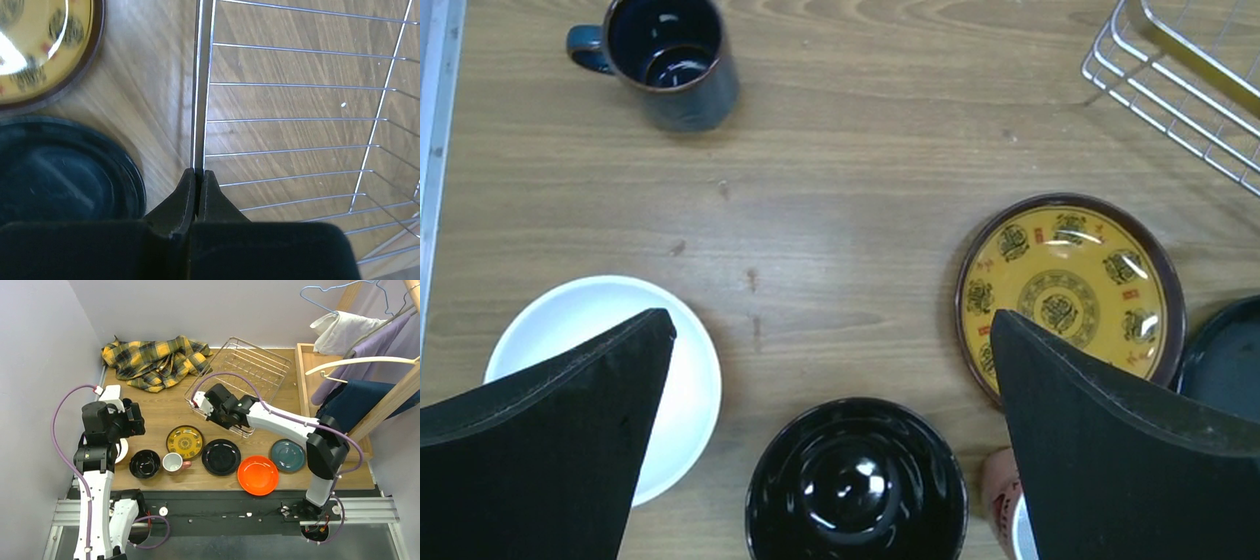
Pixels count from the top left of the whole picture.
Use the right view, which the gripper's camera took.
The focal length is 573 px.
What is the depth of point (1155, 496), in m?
0.069
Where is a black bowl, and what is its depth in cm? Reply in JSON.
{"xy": [853, 493], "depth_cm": 32.9}
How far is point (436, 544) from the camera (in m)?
0.068
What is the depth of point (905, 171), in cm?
37.8
